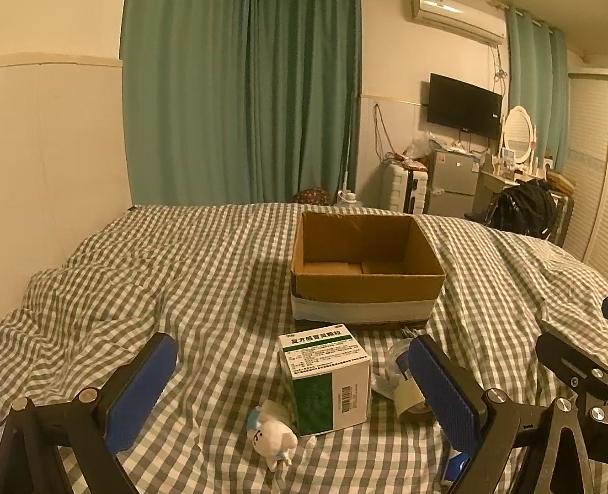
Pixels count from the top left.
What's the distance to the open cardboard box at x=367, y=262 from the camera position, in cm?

57cm

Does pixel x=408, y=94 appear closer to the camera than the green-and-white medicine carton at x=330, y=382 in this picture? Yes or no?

no

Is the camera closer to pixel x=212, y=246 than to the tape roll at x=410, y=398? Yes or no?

no

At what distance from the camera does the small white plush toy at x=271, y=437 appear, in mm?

222mm

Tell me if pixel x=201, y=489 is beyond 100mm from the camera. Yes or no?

yes

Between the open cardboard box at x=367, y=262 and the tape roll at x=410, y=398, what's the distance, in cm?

34cm

